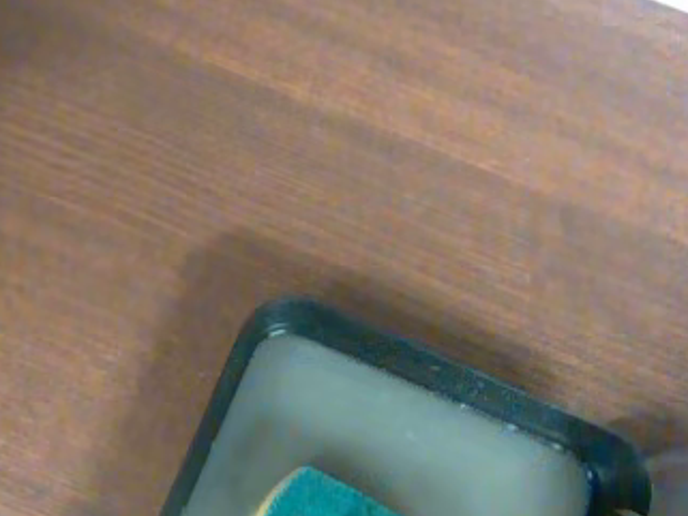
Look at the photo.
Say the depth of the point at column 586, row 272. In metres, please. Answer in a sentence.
The image puts the point at column 586, row 272 at a depth of 0.384m.
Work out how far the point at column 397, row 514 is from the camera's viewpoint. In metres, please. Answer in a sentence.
From the viewpoint of this photo, the point at column 397, row 514 is 0.317m away.
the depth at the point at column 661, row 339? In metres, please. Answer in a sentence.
The camera depth at the point at column 661, row 339 is 0.378m.
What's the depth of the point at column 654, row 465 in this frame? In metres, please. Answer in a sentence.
From the lens, the point at column 654, row 465 is about 0.348m away.
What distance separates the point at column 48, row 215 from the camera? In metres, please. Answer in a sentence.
The estimated depth of the point at column 48, row 215 from the camera is 0.340m.
